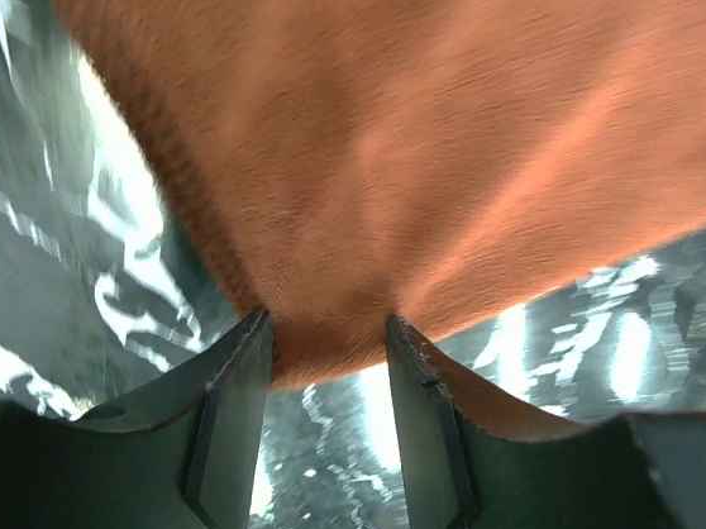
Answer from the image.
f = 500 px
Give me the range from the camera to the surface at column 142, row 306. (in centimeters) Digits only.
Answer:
15.1
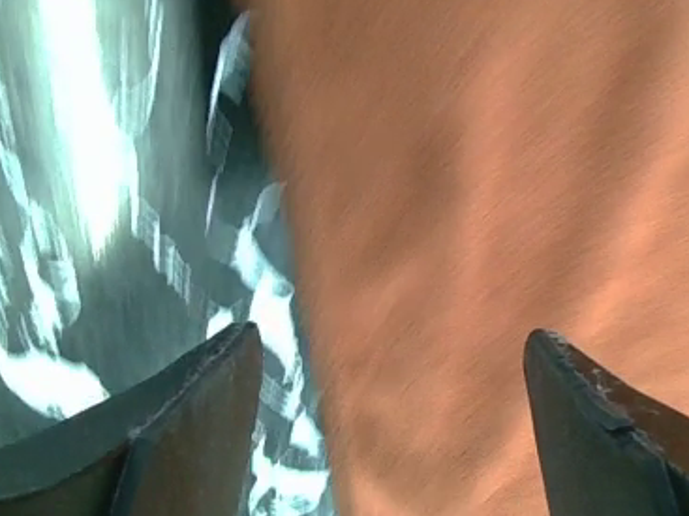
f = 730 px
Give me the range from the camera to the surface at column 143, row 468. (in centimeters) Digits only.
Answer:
8.3
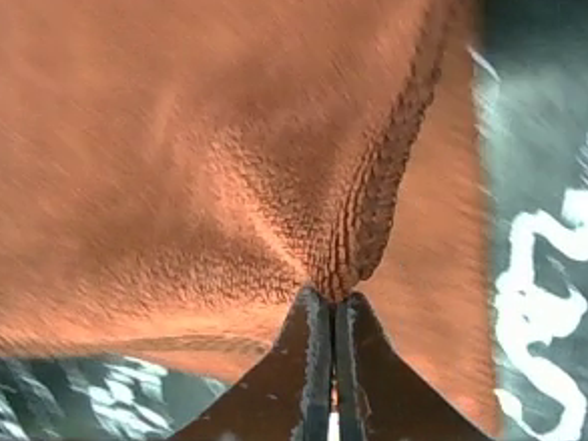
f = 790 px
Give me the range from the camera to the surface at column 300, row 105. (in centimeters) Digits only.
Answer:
19.8
